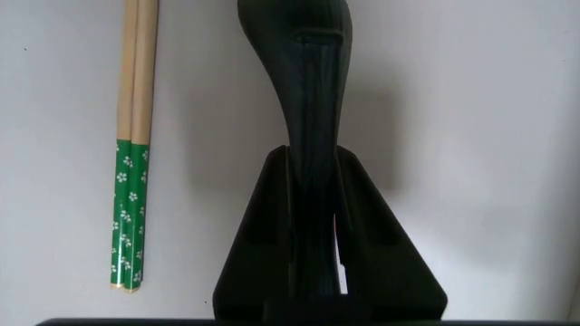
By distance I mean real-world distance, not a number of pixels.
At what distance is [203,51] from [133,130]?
4.9 cm

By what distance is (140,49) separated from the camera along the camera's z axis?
13.2 cm

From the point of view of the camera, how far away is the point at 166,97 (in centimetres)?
14.1

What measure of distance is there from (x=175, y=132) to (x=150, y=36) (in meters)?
0.04

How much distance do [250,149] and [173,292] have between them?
3.69 inches

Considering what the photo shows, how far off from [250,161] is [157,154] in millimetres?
47

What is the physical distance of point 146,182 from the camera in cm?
14.9

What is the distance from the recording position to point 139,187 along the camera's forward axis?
0.470 feet

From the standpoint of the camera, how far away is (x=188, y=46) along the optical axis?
0.441ft

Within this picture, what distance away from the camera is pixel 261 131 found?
0.463 ft

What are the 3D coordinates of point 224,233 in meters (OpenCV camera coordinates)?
(-0.034, 0.037, 0.158)

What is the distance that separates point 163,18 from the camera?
132 millimetres

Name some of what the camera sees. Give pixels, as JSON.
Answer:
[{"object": "black spoon", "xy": [304, 54]}]

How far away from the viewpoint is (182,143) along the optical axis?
0.479 feet

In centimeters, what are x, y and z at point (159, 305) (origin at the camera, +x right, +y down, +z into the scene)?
(-7.5, 8.2, 16.9)
